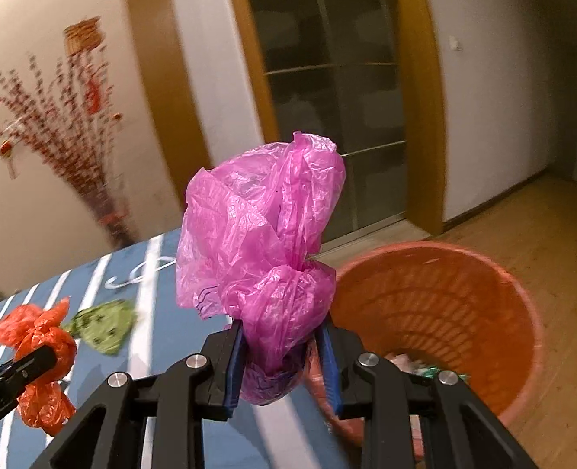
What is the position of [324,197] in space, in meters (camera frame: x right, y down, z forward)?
(0.016, -0.016, 0.115)

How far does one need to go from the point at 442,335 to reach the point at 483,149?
173.3 cm

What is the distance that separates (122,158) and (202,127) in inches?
12.21

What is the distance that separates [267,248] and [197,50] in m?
0.940

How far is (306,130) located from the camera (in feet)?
4.269

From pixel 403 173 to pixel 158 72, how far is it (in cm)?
152.1

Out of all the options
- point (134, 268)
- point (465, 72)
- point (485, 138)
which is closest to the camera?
point (134, 268)

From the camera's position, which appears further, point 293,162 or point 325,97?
point 325,97

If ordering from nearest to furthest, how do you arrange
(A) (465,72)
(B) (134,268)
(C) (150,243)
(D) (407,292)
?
(D) (407,292) < (B) (134,268) < (C) (150,243) < (A) (465,72)

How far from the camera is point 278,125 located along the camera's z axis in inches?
48.89

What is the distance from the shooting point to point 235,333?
94 mm

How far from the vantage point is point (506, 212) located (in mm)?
1617

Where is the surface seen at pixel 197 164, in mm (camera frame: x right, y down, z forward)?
(-321, -250, 891)

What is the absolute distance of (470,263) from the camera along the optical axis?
0.996 ft

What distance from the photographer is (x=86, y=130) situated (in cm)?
45.1

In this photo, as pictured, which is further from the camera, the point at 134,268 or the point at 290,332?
the point at 134,268

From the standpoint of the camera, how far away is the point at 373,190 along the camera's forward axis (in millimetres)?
1607

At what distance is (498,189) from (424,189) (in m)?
0.938

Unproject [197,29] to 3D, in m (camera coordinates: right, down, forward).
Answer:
(-0.312, -0.717, 0.685)

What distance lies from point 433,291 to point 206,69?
0.923 m

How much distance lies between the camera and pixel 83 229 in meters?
0.831

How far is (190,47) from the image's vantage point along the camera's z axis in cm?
70.9

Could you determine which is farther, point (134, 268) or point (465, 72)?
point (465, 72)
